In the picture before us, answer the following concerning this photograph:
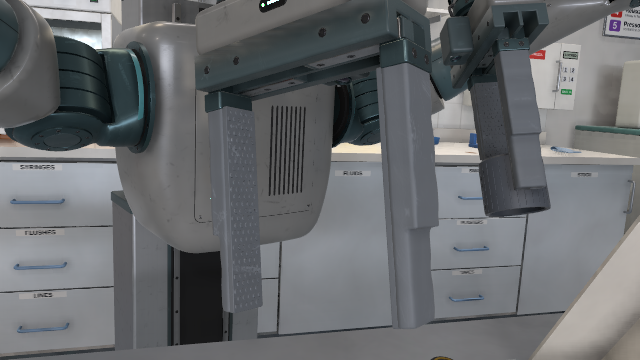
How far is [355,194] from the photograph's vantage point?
2144mm

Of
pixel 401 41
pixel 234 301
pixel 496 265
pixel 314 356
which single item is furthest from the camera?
pixel 496 265

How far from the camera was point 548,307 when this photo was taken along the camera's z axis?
252.5 centimetres

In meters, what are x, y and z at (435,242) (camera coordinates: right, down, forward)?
(0.529, 0.286, 2.290)

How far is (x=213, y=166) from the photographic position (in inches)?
11.71

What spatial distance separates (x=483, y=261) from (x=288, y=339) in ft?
6.614

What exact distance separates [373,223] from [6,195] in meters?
1.418

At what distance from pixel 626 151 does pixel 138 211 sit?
2.914 m

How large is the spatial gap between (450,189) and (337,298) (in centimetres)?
70.5

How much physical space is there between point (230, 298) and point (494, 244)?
228.2 cm

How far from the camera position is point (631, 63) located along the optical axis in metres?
2.888

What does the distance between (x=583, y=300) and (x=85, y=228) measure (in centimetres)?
183.0

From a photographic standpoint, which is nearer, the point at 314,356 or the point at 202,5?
the point at 314,356

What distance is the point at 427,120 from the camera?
23.7 cm

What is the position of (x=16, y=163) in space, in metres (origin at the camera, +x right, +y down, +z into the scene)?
(-1.079, -0.059, 1.780)

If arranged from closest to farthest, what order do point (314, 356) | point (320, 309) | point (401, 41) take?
point (401, 41) → point (314, 356) → point (320, 309)

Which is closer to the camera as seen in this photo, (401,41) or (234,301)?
(401,41)

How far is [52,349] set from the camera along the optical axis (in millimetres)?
1934

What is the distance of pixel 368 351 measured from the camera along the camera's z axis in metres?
0.526

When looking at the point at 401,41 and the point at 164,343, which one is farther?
the point at 164,343

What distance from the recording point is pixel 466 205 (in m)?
2.302

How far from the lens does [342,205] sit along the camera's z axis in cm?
213.6

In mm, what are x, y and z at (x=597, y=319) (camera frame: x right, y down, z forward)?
(246, 124, 443)
